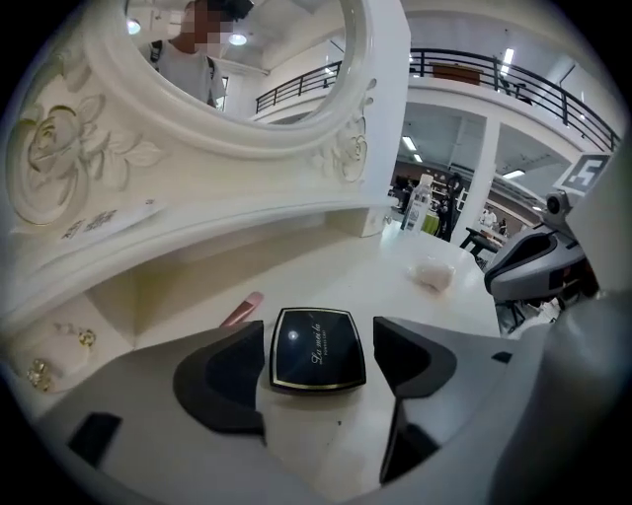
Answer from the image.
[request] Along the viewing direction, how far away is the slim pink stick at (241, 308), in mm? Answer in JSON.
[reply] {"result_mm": 131}
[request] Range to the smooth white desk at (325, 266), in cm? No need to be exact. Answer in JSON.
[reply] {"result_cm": 22}
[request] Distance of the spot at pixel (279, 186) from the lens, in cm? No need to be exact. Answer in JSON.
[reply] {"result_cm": 24}
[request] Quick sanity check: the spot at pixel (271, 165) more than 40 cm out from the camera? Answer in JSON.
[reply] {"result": false}
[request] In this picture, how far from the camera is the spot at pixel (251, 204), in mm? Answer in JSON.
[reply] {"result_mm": 126}
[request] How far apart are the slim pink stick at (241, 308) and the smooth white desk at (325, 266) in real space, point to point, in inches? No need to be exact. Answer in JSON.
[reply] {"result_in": 5}
